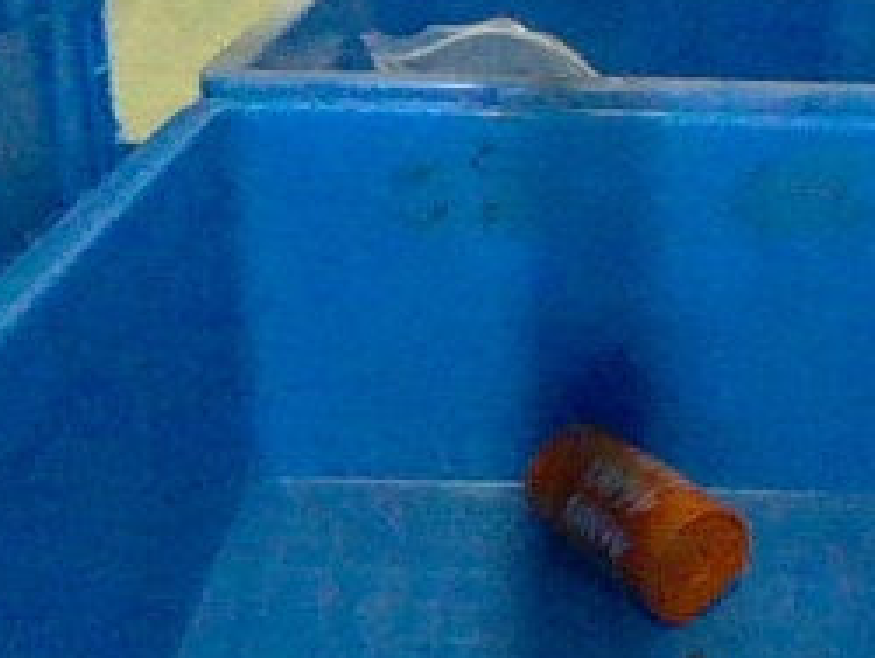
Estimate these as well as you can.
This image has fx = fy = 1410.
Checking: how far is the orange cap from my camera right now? ~496 mm
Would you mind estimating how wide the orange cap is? ~41 mm
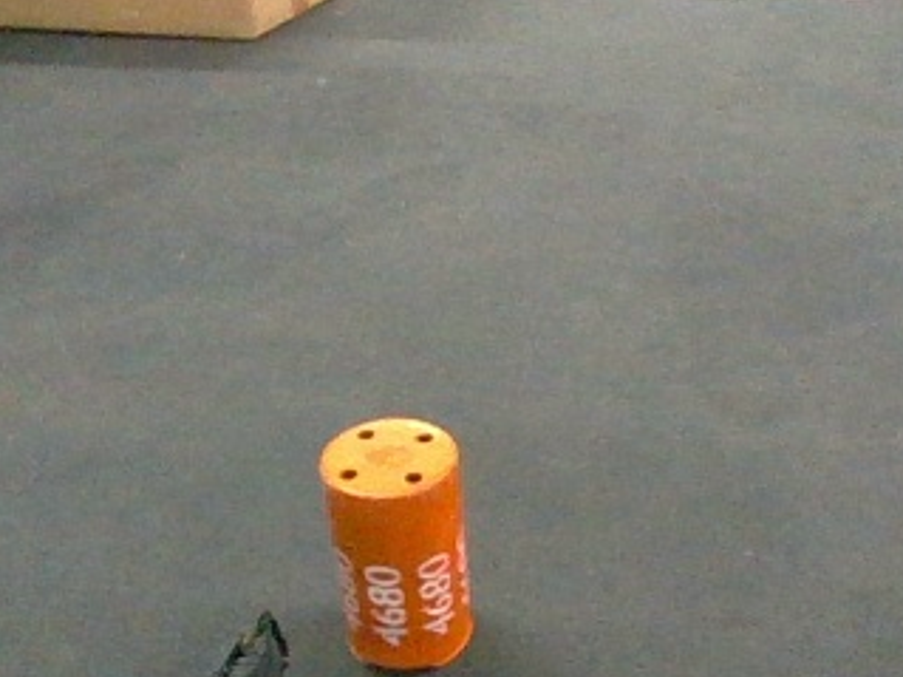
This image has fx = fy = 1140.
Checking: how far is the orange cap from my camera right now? ~365 mm
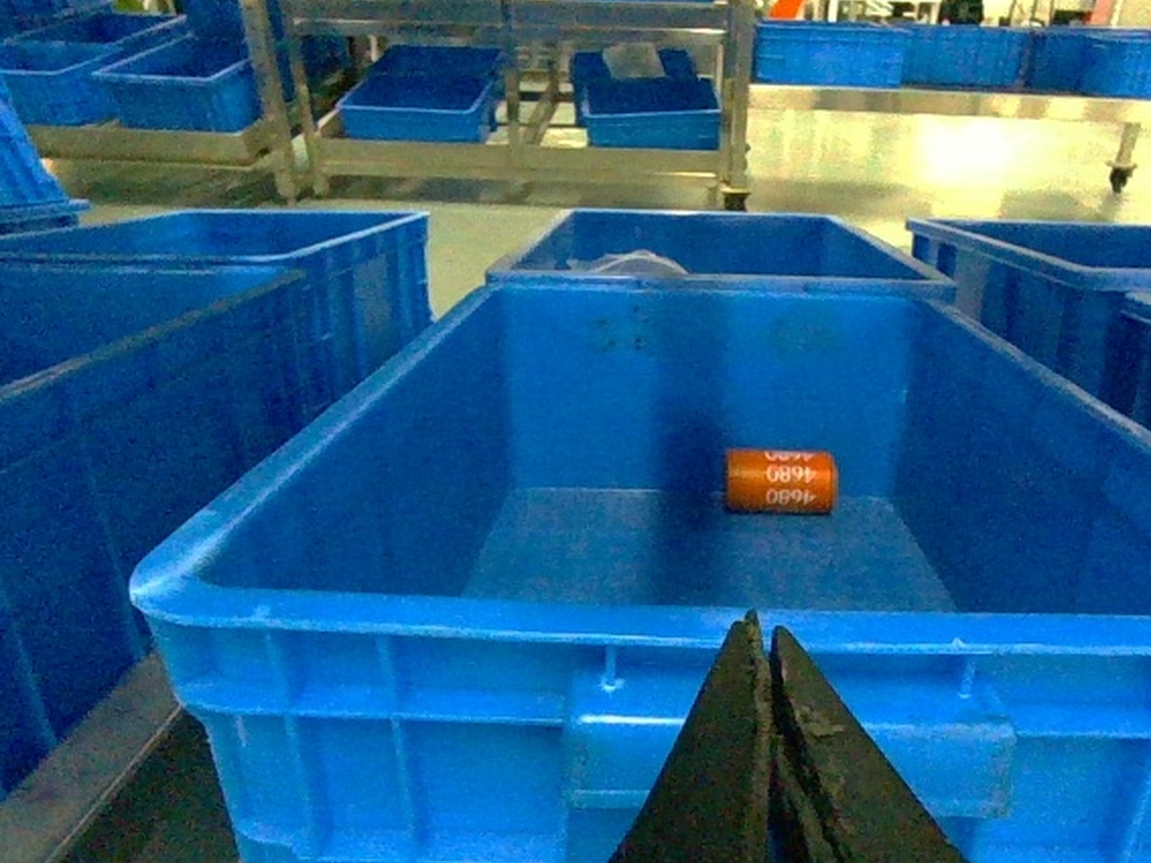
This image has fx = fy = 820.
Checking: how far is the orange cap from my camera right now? ~581 mm
